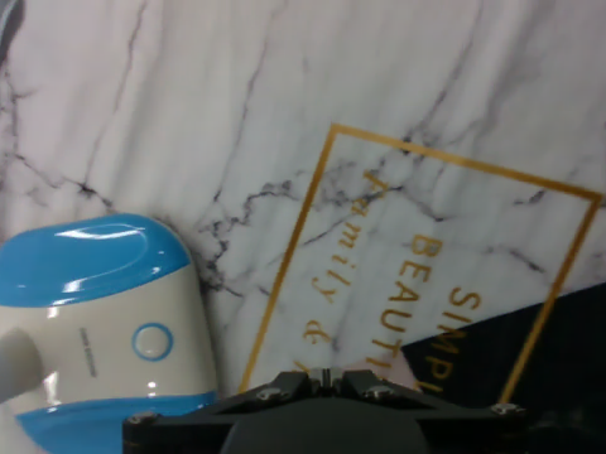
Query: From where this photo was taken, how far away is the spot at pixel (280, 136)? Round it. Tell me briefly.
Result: 38 cm from the camera.
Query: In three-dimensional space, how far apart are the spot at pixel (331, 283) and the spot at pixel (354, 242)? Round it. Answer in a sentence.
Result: They're about 3 cm apart.
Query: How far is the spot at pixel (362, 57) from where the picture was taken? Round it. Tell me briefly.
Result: Somewhere near 36 cm.
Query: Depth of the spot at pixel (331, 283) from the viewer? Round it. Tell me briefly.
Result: Looks like 39 cm.
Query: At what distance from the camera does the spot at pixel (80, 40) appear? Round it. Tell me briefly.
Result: About 39 cm from the camera.
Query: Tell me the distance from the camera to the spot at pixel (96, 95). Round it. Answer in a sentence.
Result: I'd estimate 40 cm.
